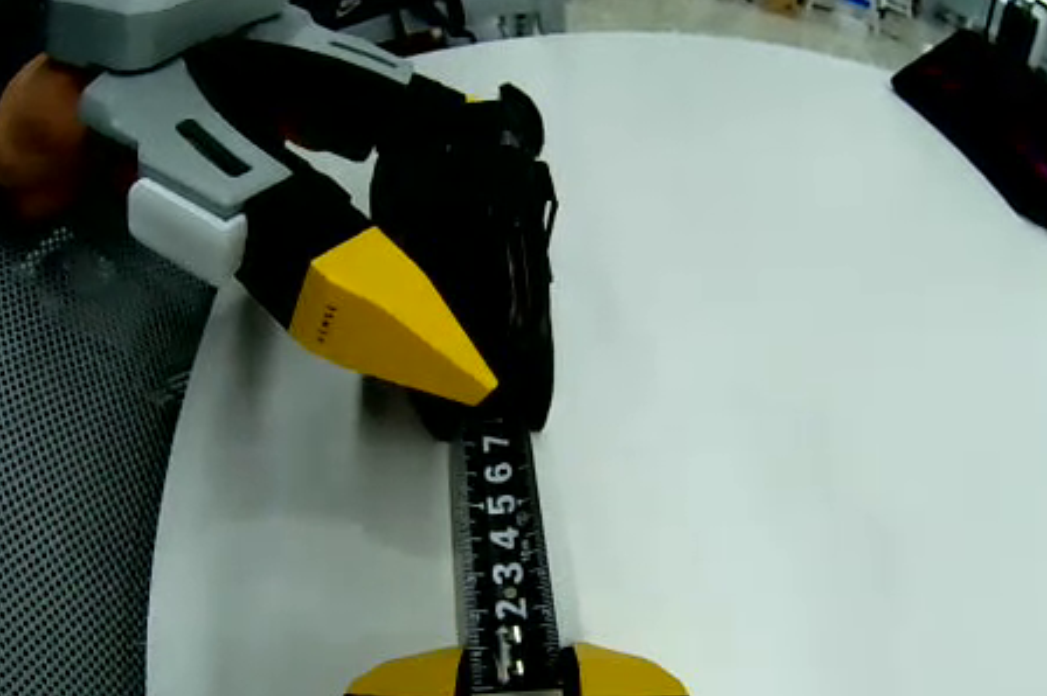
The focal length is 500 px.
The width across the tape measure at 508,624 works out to 0.023 m.
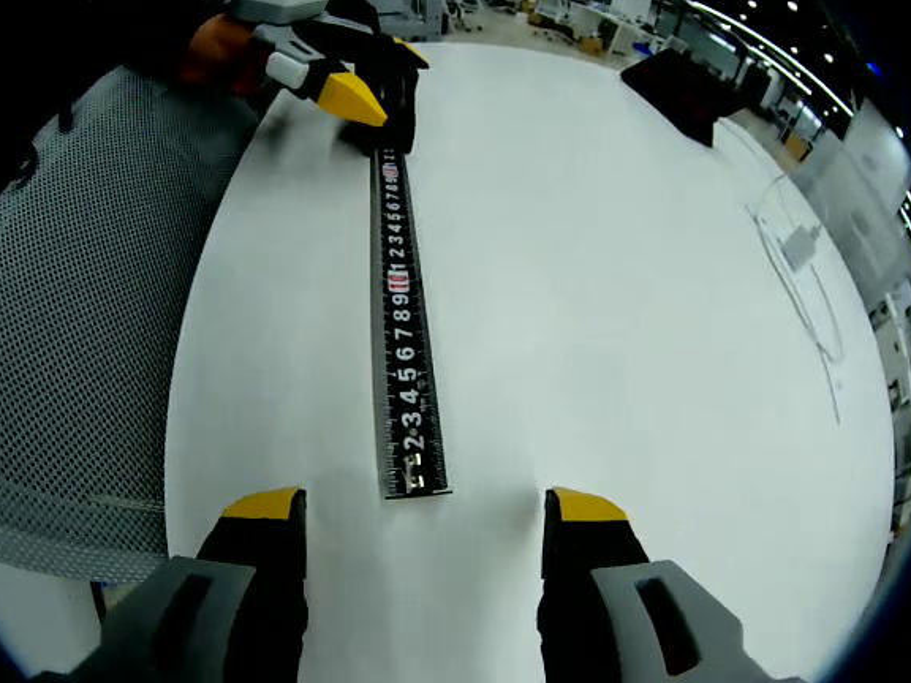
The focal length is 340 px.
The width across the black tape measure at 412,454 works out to 0.025 m.
